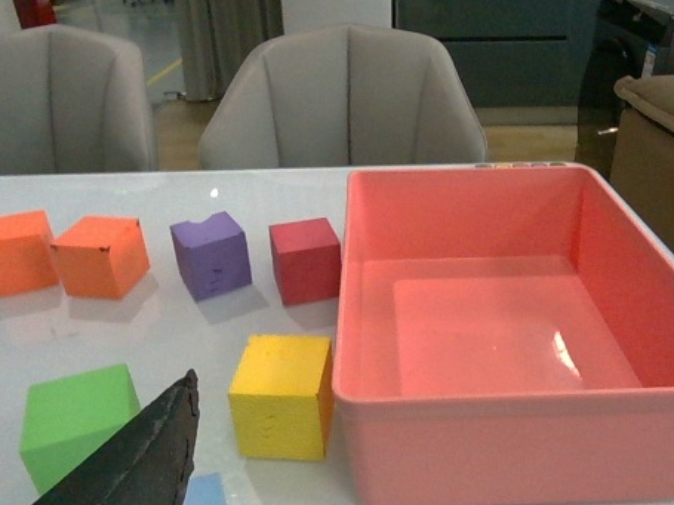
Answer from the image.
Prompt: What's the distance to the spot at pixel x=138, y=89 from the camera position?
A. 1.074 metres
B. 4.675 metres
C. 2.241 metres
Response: A.

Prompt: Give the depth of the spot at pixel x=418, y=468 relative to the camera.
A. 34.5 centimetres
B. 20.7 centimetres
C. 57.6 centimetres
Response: A.

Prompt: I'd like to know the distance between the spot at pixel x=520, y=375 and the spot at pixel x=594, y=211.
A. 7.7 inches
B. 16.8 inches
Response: A.

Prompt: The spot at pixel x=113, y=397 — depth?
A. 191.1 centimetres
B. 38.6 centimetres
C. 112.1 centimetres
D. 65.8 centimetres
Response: B.

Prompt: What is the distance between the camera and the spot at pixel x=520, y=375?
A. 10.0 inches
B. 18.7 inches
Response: B.

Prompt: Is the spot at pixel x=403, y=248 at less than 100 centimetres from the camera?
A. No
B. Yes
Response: B.

